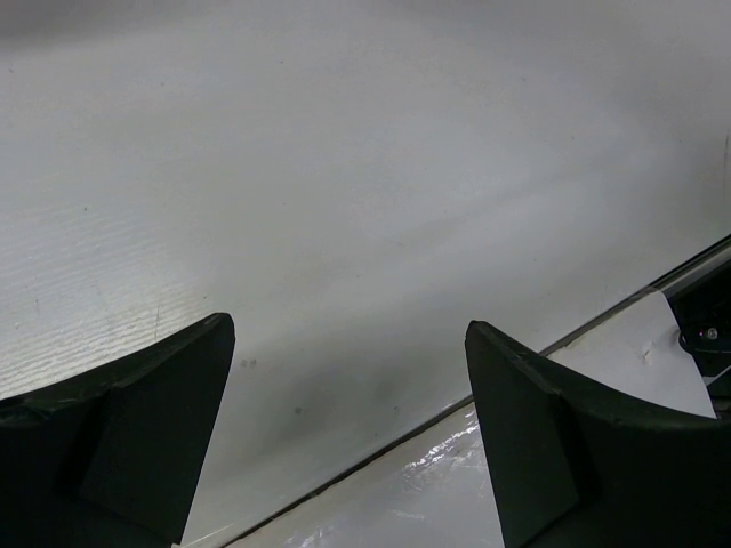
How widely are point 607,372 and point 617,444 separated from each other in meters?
0.311

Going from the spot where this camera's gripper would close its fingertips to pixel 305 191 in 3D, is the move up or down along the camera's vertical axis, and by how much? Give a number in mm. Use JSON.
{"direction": "up", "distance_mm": 72}

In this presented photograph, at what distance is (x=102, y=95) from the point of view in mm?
260

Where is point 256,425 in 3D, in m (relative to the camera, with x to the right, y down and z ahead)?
(-0.062, 0.083, 0.253)

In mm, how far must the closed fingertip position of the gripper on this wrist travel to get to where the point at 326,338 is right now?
128

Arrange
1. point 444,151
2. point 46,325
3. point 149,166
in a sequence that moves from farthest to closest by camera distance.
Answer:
point 444,151, point 149,166, point 46,325

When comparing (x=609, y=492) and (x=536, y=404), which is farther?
(x=536, y=404)

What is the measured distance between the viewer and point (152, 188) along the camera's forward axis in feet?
0.849

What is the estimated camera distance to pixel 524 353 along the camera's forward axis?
109mm

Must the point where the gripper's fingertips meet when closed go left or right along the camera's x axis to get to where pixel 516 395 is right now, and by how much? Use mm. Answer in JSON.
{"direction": "right", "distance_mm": 40}

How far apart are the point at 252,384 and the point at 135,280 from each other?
87mm

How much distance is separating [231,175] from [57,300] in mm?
117

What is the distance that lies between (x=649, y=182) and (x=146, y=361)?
422 millimetres

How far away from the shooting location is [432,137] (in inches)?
12.75

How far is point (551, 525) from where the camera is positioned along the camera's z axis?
0.082 m

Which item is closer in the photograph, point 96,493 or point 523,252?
point 96,493

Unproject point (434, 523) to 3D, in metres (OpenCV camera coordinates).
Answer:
(0.042, 0.150, 0.272)

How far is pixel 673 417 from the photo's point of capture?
0.070m

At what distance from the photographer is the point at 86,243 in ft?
0.798

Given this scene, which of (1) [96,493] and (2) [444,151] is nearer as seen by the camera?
(1) [96,493]

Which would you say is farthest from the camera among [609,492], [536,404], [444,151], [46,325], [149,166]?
[444,151]

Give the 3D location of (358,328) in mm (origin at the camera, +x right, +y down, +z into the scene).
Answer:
(-5, 31, 281)

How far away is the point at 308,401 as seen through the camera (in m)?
0.264

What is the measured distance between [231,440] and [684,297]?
0.364m

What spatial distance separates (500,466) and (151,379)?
85mm

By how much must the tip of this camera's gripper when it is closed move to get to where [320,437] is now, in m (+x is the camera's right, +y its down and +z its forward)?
(-0.020, 0.077, 0.113)

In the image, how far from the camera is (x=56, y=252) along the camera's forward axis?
238mm
